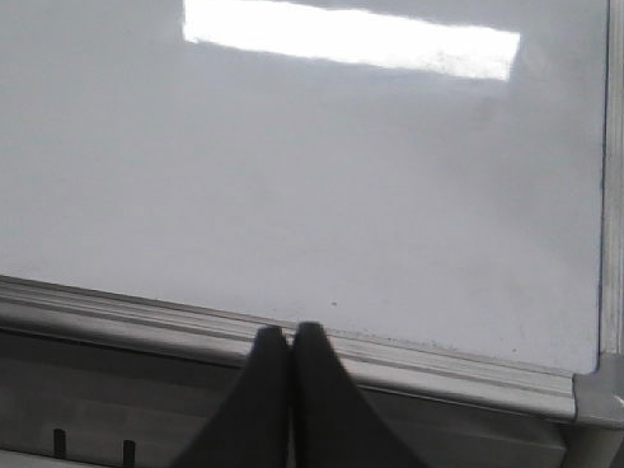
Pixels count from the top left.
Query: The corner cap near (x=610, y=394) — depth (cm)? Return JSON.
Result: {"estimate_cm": 27.2}
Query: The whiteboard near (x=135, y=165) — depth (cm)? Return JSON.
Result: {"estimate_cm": 28.3}
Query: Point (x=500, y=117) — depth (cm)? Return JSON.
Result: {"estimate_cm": 30.0}
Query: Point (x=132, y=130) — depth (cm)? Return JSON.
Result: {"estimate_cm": 28.6}
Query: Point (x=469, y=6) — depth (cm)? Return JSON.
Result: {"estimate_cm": 31.0}
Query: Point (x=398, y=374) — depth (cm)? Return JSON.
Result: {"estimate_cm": 27.2}
